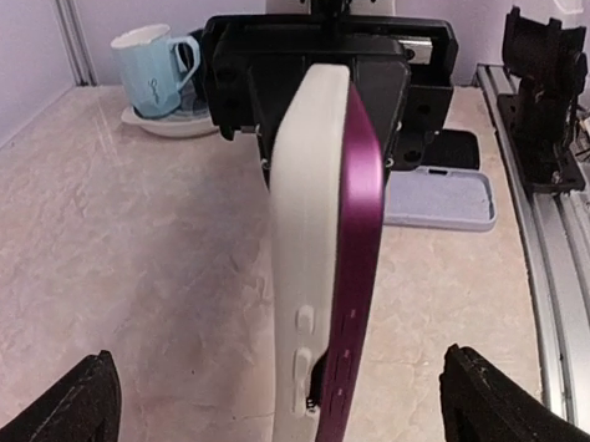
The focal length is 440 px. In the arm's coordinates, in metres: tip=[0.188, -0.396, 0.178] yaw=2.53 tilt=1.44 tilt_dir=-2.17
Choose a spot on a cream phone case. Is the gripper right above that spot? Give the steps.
Cream phone case: pixel (303, 235)
Going straight down, the gripper lands at: (277, 378)
Gap right in the image ≈ 0.010 m
Gap up in the image ≈ 0.005 m
Image right, in the arm's axes = (cos(yaw), sin(yaw)) = (cos(2.53), sin(2.53)) = (-0.819, 0.574)
Image up, in the arm's axes = (-sin(yaw), cos(yaw)) = (-0.574, -0.819)
Move = gap right × image right + gap up × image up = 0.010 × (-0.819, 0.574) + 0.005 × (-0.574, -0.819) = (-0.011, 0.002) m
New position = tip + move = (0.188, -0.396) + (-0.011, 0.002) = (0.177, -0.394) m
Length of the move = √((-0.011)² + 0.002²) = 0.011 m
Lined up (within 0.02 m)? 0.011 < 0.02, so yes
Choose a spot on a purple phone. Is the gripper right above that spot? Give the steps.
Purple phone: pixel (361, 273)
Going straight down, the gripper lands at: (277, 378)
Gap right in the image ≈ 0.020 m
Gap up in the image ≈ 0.003 m
Image right, in the arm's axes = (cos(yaw), sin(yaw)) = (cos(2.53), sin(2.53)) = (-0.819, 0.574)
Image up, in the arm's axes = (-sin(yaw), cos(yaw)) = (-0.574, -0.819)
Move = gap right × image right + gap up × image up = 0.020 × (-0.819, 0.574) + 0.003 × (-0.574, -0.819) = (-0.018, 0.009) m
New position = tip + move = (0.188, -0.396) + (-0.018, 0.009) = (0.170, -0.387) m
Length of the move = √((-0.018)² + 0.009²) = 0.02012 m
Lined up (within 0.02 m)? 0.02012 ≥ 0.02, so no
